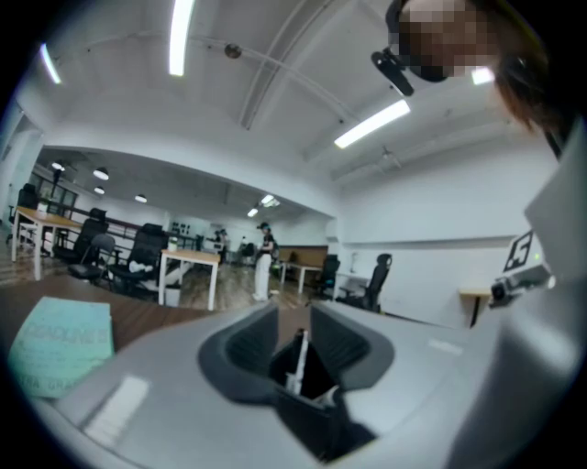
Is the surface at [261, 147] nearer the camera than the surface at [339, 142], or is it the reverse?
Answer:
Looks like the surface at [339, 142].
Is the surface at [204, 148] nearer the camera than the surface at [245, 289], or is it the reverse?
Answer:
Looks like the surface at [204, 148].
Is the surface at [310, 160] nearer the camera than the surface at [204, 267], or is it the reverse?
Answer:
Looks like the surface at [310, 160].
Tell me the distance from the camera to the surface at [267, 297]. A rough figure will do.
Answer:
I'd say 2.6 metres.
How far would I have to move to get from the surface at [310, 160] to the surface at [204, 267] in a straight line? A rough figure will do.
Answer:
Approximately 4.4 metres.
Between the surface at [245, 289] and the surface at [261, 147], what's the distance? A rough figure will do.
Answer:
approx 3.1 metres
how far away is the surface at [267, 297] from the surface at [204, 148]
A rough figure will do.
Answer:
My estimate is 3.1 metres.
